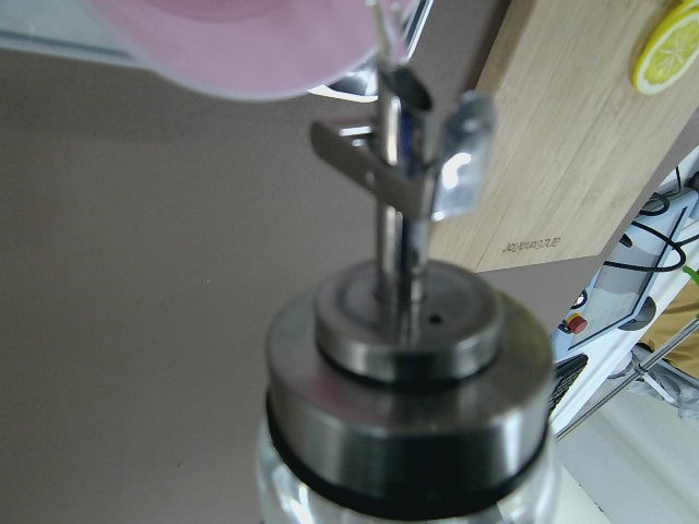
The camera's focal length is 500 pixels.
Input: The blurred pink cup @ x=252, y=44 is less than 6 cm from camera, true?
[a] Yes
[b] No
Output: b
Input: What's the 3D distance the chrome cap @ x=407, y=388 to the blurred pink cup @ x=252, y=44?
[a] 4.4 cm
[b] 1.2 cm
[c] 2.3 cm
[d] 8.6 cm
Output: d
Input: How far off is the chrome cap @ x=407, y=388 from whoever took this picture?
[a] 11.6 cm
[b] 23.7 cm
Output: a
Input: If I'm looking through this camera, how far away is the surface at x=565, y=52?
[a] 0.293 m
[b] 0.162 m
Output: a
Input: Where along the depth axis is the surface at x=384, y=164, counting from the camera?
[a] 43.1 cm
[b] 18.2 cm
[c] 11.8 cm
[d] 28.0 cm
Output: c
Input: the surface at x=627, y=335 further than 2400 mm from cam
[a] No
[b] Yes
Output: a
